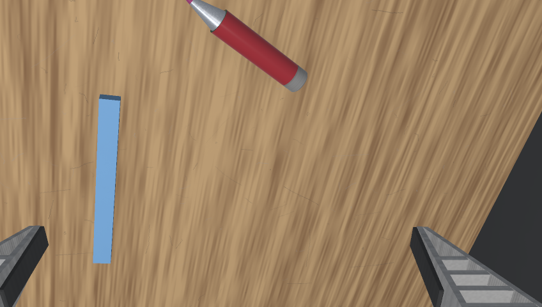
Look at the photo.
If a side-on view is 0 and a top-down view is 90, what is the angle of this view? Approximately 58 degrees.
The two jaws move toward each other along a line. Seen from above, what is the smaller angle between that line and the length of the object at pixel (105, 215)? Approximately 79 degrees.
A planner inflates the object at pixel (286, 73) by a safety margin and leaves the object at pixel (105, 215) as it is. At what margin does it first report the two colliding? Approximately 0.077 m.
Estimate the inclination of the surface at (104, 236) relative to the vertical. Approximately 90 degrees.
